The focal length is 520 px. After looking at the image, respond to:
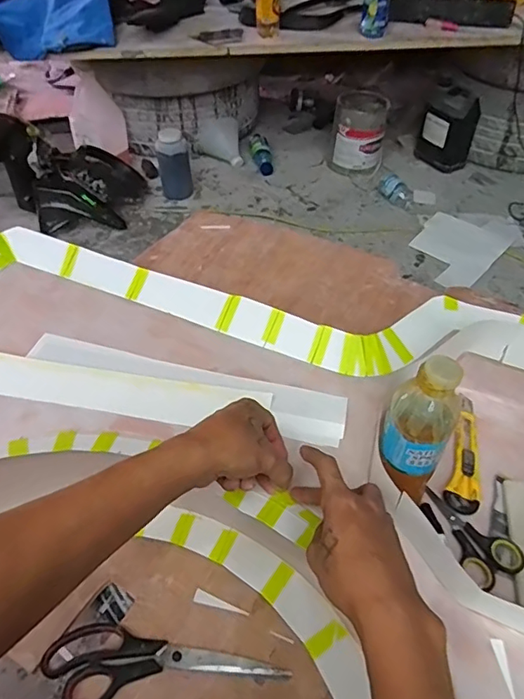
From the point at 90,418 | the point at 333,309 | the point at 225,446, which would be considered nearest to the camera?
the point at 225,446

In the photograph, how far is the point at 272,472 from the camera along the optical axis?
0.448m

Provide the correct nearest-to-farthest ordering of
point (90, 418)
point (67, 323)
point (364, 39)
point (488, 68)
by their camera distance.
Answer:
point (90, 418) → point (67, 323) → point (364, 39) → point (488, 68)

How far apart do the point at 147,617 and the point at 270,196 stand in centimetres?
130.2

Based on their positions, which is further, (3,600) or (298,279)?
(298,279)

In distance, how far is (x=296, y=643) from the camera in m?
0.528

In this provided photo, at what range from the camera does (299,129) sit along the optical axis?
1957 mm

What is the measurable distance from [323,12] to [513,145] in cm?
72.2

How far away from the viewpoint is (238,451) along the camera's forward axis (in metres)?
0.404

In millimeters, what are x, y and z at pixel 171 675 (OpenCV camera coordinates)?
(-89, 320, 506)

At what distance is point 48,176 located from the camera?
1.433 metres

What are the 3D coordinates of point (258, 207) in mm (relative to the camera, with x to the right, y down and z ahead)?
(-12, -427, 1557)

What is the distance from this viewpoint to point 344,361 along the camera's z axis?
0.609 metres

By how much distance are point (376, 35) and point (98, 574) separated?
52.15 inches

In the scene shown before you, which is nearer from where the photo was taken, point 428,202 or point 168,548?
point 168,548

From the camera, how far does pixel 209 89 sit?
1600 millimetres

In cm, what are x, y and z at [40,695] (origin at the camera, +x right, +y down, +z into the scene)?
(-30.1, 46.8, 70.0)

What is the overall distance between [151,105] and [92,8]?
0.338m

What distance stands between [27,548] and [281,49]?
1320 millimetres

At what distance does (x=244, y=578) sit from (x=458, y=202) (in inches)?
54.26

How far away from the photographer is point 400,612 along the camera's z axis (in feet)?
1.053

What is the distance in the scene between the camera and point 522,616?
41.3cm

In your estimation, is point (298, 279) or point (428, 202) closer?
point (298, 279)
